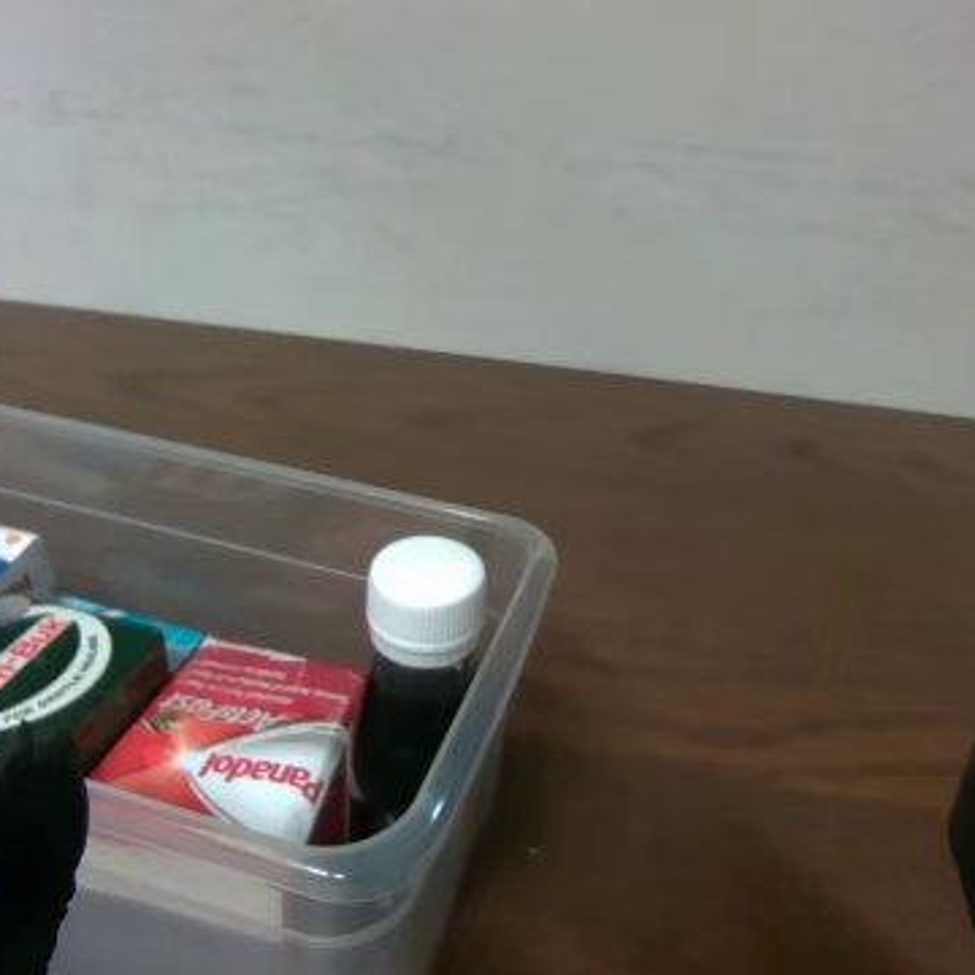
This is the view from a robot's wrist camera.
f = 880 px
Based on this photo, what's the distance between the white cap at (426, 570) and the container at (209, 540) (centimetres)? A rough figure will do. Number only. 13
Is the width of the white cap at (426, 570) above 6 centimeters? no
